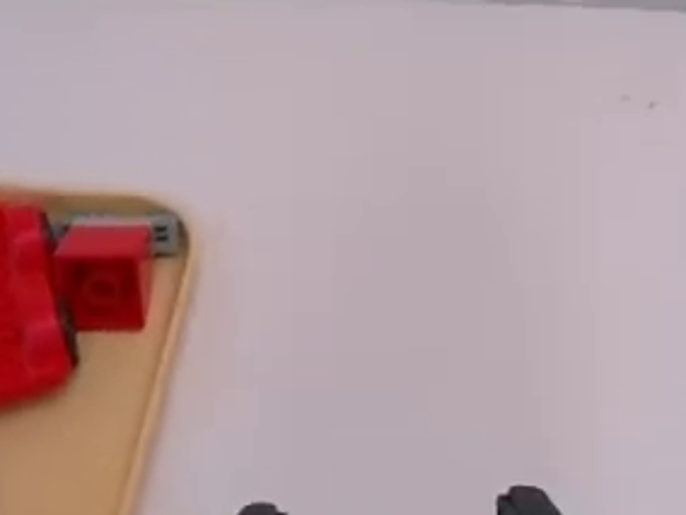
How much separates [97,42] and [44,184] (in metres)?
0.111

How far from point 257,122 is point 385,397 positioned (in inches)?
6.71

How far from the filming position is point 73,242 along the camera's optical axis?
0.366 m

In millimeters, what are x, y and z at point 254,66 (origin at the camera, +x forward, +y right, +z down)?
(495, -46, -101)

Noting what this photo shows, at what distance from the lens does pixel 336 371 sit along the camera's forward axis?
363mm

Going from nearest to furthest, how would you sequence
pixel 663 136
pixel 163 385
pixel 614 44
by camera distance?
1. pixel 163 385
2. pixel 663 136
3. pixel 614 44

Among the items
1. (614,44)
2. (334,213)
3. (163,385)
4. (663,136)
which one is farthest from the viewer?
(614,44)

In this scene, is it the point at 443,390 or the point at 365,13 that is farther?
the point at 365,13

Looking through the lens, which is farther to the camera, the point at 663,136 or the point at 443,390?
the point at 663,136

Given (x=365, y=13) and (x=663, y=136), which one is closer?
(x=663, y=136)

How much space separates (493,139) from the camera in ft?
1.495

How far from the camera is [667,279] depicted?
393mm

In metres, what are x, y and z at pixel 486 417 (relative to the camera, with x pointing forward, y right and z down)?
(0.348, 0.053, 0.058)

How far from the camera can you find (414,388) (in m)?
0.357

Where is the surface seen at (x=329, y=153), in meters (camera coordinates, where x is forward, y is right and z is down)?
(0.447, -0.006, -0.049)

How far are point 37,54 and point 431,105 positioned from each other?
0.210 metres

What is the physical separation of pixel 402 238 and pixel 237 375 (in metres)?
0.097

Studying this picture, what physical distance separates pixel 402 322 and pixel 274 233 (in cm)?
7.3

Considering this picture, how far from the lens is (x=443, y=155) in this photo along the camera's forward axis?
447mm

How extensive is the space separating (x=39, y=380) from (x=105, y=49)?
0.228 m

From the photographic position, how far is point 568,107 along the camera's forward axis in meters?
0.473

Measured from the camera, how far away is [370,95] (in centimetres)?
47.8

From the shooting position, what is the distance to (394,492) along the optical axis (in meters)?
0.328
